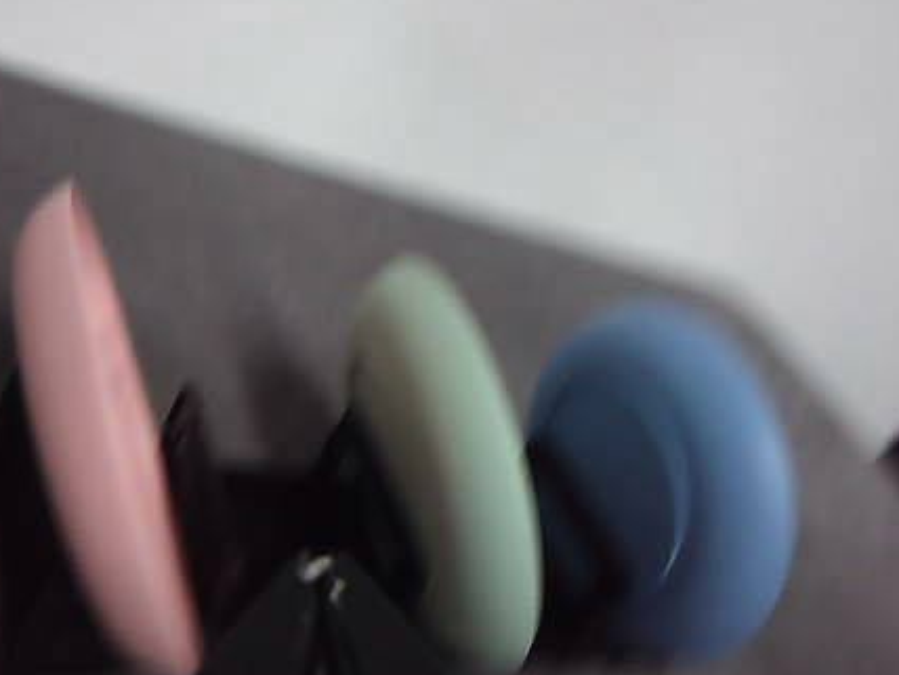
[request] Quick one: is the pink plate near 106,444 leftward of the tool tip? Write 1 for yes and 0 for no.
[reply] 1
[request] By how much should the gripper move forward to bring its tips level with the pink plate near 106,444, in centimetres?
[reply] 15.4
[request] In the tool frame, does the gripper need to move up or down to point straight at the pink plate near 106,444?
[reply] down
